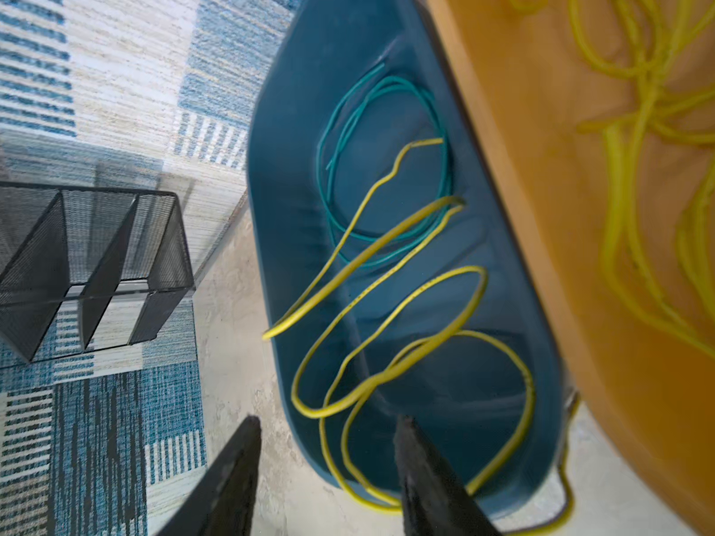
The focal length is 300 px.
**Compute the depth of point (135, 263) in camera coordinates.
(A) 10.2 in
(B) 20.2 in
(C) 40.3 in**
(B)

**i need the depth for point (70, 384)
(A) 20.9 in
(B) 45.8 in**
(A)

**What's the distance to point (559, 28) from the camera position?
(A) 9.9 in
(B) 2.8 in
(C) 5.2 in**
(C)

**Point (165, 450) or point (31, 158): which one is nearer the camera?
(A) point (165, 450)
(B) point (31, 158)**
(B)

